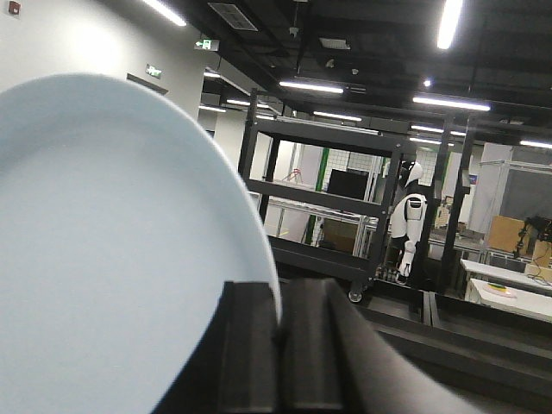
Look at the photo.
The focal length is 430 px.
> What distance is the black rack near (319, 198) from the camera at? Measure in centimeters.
~184.0 centimeters
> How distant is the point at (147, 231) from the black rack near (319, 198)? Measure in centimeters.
~169.7 centimeters
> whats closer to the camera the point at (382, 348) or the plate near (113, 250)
The point at (382, 348)
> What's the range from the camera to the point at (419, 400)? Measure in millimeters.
~66 millimeters
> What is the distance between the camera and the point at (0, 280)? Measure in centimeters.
~20.7 centimeters
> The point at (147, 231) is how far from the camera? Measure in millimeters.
~159 millimeters
